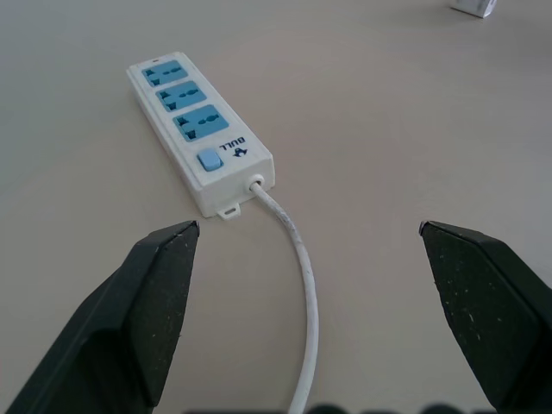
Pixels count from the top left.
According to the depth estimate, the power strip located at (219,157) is 9 inches from the camera.
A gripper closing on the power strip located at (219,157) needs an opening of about 2 inches.
